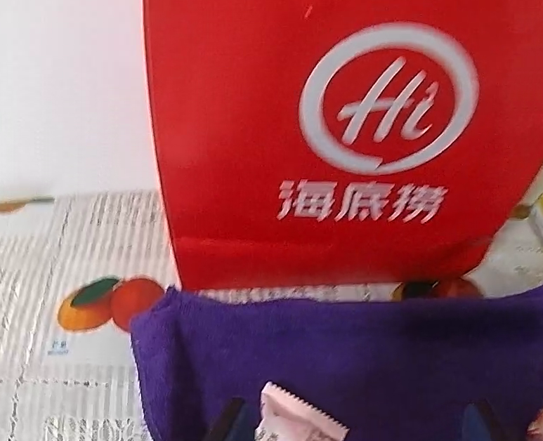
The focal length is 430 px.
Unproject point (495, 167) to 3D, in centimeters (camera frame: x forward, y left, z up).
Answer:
(22.5, -12.7, 3.5)

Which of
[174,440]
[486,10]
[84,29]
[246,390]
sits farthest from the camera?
[84,29]

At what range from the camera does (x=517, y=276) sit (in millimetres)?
331

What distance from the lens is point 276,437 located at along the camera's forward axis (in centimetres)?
20.4

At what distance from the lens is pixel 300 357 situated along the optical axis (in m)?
0.250

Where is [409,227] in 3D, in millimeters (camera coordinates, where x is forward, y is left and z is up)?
(261, -85, -4)

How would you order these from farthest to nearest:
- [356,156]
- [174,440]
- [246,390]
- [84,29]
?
[84,29] > [246,390] > [356,156] > [174,440]

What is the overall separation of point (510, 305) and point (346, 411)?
0.137m

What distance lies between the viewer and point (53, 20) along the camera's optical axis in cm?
25.7

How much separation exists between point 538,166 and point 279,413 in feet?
0.700

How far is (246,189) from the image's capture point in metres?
0.235

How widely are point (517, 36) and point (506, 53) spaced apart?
0.43 inches

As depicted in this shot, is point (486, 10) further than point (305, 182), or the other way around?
point (305, 182)

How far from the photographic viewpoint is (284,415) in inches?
8.66

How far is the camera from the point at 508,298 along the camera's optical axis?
26.8 centimetres

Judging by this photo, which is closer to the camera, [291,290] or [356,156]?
[356,156]

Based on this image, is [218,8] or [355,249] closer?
[218,8]

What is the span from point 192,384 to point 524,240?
327 millimetres

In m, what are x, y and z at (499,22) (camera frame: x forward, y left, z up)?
(0.161, -0.095, 0.095)

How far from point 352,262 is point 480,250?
97 mm

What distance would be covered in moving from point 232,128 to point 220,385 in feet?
0.466

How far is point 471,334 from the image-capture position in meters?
0.261

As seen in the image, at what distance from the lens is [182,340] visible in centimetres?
23.8
